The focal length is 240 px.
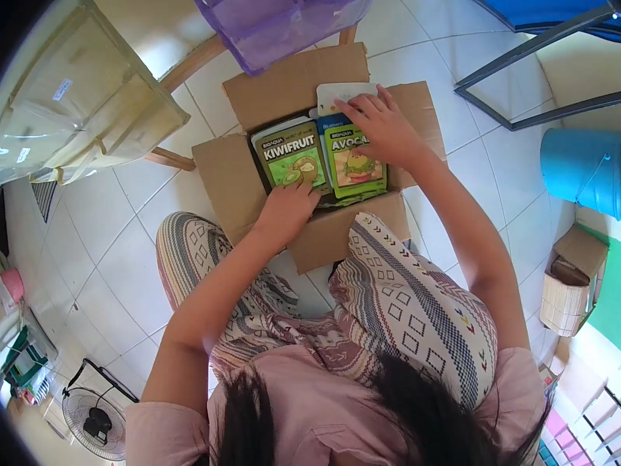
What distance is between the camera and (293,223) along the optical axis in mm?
368

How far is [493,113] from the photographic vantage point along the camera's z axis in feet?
1.555

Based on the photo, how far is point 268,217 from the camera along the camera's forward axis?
36.5 cm

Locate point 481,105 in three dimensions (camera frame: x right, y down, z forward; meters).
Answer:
(0.466, -0.366, 0.468)

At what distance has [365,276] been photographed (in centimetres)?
38.9

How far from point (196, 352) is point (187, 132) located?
45.8 centimetres

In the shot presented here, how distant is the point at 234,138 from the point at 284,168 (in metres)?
0.108

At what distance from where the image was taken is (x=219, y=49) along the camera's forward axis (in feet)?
0.734

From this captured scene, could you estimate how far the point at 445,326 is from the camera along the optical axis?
0.564ft

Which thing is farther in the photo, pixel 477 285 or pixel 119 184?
pixel 119 184

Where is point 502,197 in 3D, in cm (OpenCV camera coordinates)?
(57.5, -11.4, 54.5)

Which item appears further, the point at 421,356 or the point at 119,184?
the point at 119,184

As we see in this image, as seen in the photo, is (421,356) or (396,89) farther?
(396,89)

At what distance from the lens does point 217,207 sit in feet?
1.193

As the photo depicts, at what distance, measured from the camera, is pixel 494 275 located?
23.9 cm

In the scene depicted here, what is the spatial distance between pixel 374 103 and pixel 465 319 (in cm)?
32.7

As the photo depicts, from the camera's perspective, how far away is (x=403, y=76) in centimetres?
45.3

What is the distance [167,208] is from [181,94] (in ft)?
0.933

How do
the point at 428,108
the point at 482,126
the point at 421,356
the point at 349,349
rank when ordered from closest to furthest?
the point at 421,356, the point at 349,349, the point at 428,108, the point at 482,126

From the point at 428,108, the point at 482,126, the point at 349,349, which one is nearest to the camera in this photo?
the point at 349,349

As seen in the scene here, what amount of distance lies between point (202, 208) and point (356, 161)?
35.8cm

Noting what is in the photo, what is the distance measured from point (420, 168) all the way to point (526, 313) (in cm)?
101.5

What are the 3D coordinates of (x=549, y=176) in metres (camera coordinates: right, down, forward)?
(0.888, -0.227, 0.532)
